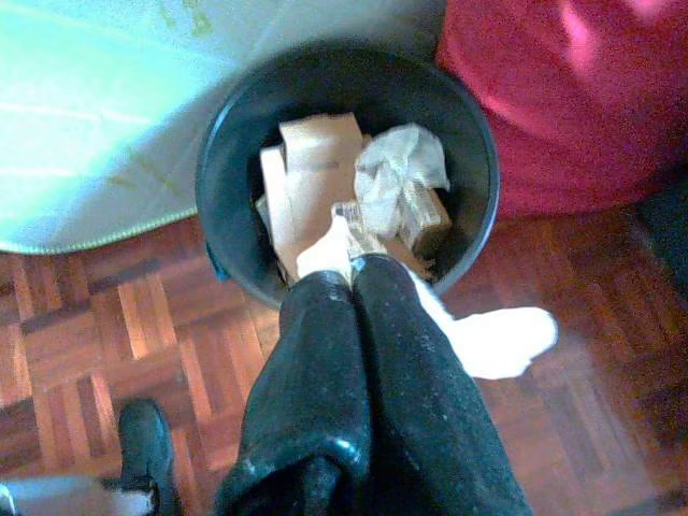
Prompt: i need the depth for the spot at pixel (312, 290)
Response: About 80 millimetres

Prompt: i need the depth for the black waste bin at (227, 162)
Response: About 472 millimetres

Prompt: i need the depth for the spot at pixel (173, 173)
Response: About 641 millimetres

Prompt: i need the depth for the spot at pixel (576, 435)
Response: About 624 millimetres

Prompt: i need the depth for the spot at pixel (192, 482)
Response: About 639 millimetres

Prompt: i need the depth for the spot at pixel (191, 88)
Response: About 478 millimetres

